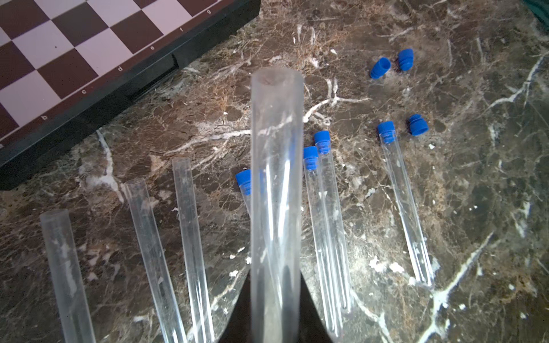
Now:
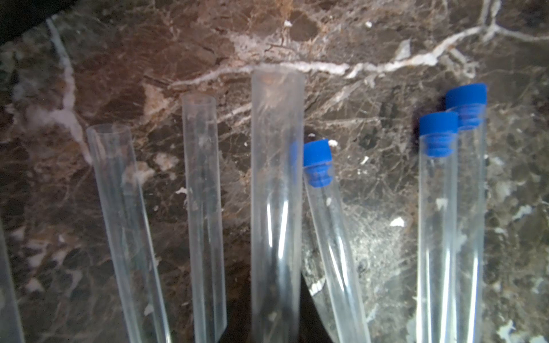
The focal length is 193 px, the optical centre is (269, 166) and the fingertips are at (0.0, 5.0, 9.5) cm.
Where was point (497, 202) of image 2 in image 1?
[355, 189]
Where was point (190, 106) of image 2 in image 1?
[176, 163]
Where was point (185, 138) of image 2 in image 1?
[175, 180]
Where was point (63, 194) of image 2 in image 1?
[107, 221]
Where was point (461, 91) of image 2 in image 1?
[318, 134]
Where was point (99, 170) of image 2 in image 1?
[129, 204]
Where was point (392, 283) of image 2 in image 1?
[301, 244]
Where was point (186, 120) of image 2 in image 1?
[175, 170]
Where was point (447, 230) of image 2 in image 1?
[327, 208]
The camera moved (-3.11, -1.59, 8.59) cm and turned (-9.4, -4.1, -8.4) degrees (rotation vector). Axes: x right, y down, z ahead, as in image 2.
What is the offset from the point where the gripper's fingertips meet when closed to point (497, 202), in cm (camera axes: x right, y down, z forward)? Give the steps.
In image 1: (355, 189)
Lens distortion: small
Without the rotation = (355, 189) rotated by (9.4, 4.1, 8.4) degrees = (369, 171)
Disparity in x = 369 − 497 = -128 px
Pixels from centre = 369 − 269 = 100 px
Depth = (focal length × move right − pixels from centre × move ahead) ÷ disparity = (193 × (-3.11) − 100 × 8.59) ÷ (-128) = (-600.23 − 859) ÷ (-128) = -1459.23 ÷ (-128) = 11.4 cm
Right of the camera = (x − centre x) × depth ÷ focal length = (497 − 269) × 11.4 ÷ 193 = 13.5 cm
Down from the camera = (y − centre y) × depth ÷ focal length = (202 − 166) × 11.4 ÷ 193 = 2.1 cm
From the fingertips = (right, down, depth) − fingertips = (13.5, 2.1, 11.4) − (0.0, 5.0, 9.5) = (13.5, -2.9, 1.9) cm
Between the fingers? no
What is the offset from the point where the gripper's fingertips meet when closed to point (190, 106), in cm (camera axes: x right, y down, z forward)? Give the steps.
In image 1: (176, 163)
Lens distortion: small, but non-square pixels can throw off triangulation
Depth ≈ 9.2 cm
Right of the camera ≈ -3.8 cm
Down from the camera ≈ -2.7 cm
From the fingertips = (right, down, depth) − fingertips = (-3.8, -2.7, 9.2) − (0.0, 5.0, 9.5) = (-3.8, -7.7, -0.3) cm
Between the fingers? no
